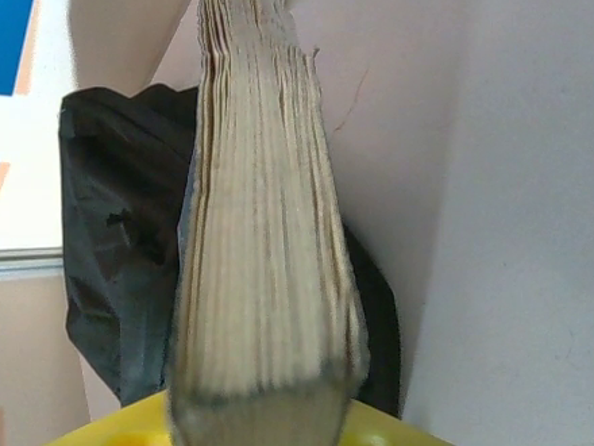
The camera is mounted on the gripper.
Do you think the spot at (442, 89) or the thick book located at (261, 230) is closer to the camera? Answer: the thick book located at (261, 230)
